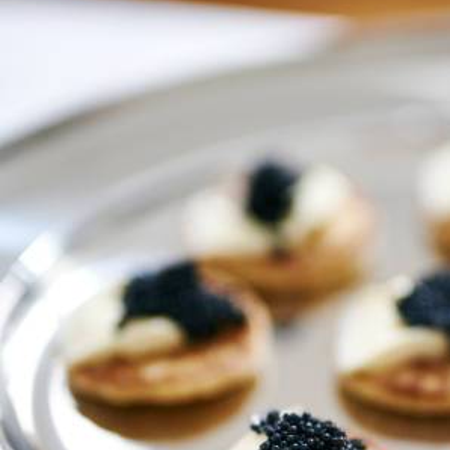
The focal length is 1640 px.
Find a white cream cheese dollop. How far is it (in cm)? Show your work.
Position in the image: (251, 234)
Endpoints: (186, 236), (352, 194)
Apparent size = sqrt((352 - 186)^2 + (236 - 194)^2) = 171 px
True size ≈ 4.7 cm
Depth = focal length * true size / apparent size = 1640 * 4.7 / 171 = 45.1 cm
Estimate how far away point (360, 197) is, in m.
0.460
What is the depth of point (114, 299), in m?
0.415
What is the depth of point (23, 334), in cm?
41.6
